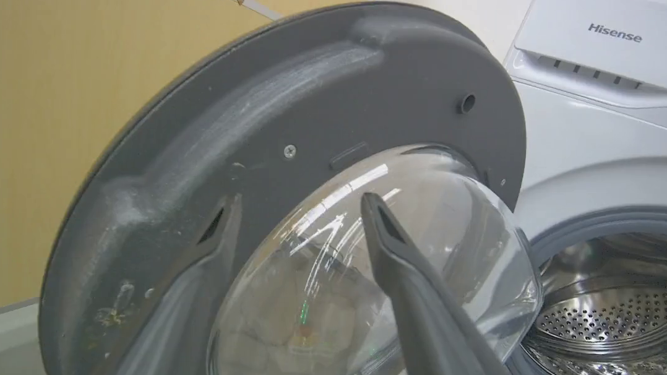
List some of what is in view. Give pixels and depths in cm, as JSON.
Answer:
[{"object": "tan panel", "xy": [5, 125], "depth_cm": 40.7}]

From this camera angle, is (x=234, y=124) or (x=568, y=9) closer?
(x=234, y=124)

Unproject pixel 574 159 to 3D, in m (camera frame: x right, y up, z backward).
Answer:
(0.300, 0.035, -0.395)

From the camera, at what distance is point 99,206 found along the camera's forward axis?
0.122m

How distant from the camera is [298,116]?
0.500 feet

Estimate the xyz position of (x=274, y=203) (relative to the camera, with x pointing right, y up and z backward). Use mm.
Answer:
(-32, -9, -159)

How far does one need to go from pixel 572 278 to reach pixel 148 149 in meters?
0.908

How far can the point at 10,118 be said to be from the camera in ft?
1.334

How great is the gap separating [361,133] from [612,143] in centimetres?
37.2

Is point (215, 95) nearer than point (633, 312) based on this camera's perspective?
Yes

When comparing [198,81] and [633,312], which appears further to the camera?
[633,312]

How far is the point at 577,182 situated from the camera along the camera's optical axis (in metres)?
0.406

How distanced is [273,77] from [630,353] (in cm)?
79.8

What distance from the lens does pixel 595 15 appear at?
1.202 ft

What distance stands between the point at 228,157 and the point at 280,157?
2.7cm

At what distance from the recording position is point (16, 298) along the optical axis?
533 millimetres

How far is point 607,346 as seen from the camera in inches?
24.12

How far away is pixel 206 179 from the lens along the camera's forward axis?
13.2 centimetres
